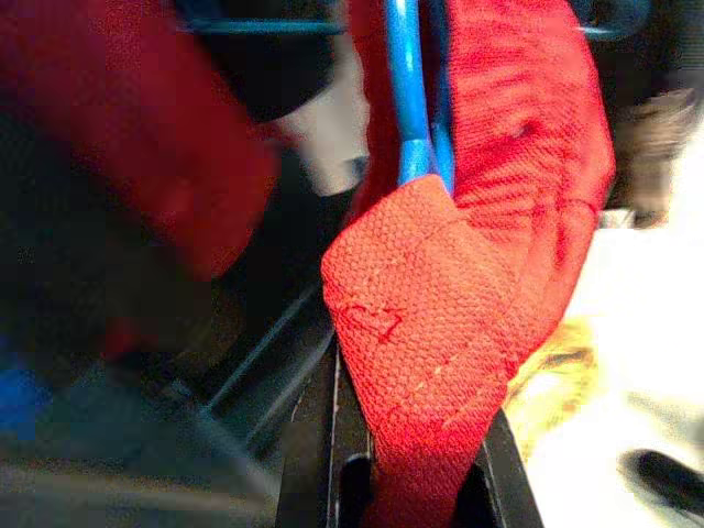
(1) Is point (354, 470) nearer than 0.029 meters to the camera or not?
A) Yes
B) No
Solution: B)
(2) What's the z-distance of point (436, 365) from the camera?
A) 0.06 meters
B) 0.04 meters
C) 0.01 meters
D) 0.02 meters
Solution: A)
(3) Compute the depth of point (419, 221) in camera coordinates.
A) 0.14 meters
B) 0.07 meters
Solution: B)
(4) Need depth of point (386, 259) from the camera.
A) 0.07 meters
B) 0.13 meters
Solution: A)
